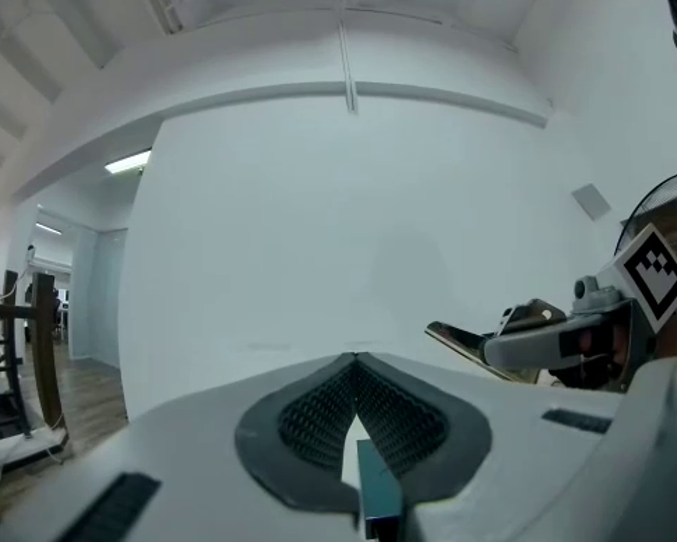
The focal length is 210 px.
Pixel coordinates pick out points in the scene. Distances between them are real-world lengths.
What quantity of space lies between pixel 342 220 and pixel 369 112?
56.5 centimetres

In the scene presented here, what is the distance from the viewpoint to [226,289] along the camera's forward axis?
0.69 metres

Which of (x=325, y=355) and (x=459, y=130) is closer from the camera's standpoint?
(x=325, y=355)

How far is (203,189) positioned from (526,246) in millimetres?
1392

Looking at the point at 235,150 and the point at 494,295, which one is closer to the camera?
the point at 494,295

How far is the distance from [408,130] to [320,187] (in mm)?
495

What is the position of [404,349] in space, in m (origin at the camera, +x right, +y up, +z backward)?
(0.210, -0.261, -0.655)

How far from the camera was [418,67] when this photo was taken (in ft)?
2.63

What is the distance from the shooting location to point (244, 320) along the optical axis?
67.5 centimetres

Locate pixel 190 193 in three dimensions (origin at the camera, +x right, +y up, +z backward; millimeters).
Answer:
(-620, 309, -747)

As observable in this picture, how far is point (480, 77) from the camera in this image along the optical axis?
2.659 feet

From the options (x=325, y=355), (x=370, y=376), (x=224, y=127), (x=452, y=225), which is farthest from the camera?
(x=224, y=127)

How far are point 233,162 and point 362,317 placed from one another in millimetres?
793

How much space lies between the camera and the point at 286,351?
0.66 meters

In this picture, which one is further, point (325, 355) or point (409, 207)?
point (409, 207)

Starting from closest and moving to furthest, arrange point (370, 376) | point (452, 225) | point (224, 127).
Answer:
point (370, 376) → point (452, 225) → point (224, 127)

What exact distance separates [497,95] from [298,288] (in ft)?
4.92

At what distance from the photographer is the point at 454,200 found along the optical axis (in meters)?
0.74

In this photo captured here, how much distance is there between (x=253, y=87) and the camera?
76.6 centimetres

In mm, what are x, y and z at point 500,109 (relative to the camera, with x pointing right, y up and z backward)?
(929, 914, -812)

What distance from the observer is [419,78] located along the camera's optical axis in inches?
30.98

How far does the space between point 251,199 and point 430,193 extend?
2.261 ft

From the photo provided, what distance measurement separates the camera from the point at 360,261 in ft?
2.30
